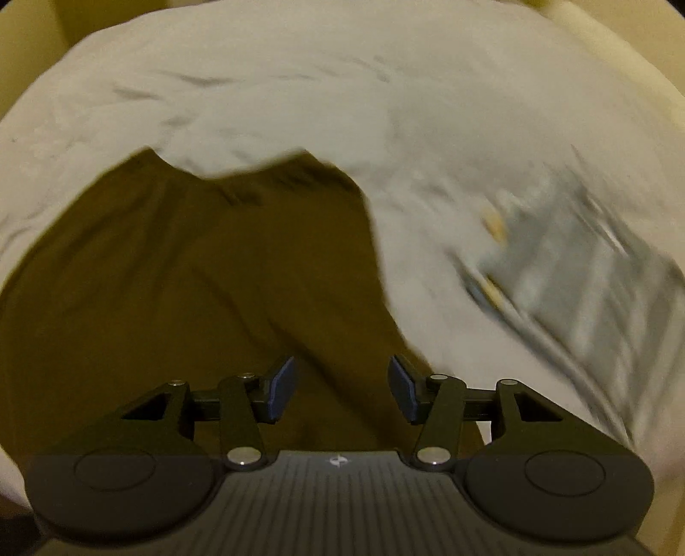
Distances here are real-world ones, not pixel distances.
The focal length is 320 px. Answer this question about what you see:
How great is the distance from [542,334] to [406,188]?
9.16 inches

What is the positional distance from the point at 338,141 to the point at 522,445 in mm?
428

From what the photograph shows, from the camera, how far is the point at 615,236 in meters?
0.31

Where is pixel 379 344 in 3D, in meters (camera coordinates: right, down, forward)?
(0.028, 0.039, 0.256)

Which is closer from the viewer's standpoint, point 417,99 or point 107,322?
point 107,322

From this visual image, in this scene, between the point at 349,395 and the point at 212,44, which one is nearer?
the point at 349,395

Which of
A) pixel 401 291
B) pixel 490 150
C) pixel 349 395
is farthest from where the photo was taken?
pixel 490 150

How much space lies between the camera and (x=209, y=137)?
40.8 cm

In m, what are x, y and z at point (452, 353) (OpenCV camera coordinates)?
(0.098, 0.053, 0.274)

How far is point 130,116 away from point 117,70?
27.3 cm

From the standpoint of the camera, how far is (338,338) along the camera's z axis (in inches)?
9.98

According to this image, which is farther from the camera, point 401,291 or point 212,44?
point 212,44

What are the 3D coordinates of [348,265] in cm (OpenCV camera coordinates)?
(0.4, -2.7, 29.3)

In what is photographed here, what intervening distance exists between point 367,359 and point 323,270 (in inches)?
3.59

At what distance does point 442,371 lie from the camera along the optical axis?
0.27 m

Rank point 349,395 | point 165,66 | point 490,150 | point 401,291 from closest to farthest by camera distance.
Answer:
point 349,395 < point 401,291 < point 490,150 < point 165,66

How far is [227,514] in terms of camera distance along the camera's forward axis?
0.134 feet

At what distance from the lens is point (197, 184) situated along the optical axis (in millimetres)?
348

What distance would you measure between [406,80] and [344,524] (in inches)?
23.68

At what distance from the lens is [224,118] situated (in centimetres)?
42.5

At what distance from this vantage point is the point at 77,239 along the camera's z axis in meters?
0.29

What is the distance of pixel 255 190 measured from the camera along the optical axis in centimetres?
34.2

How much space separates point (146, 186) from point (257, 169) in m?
0.15
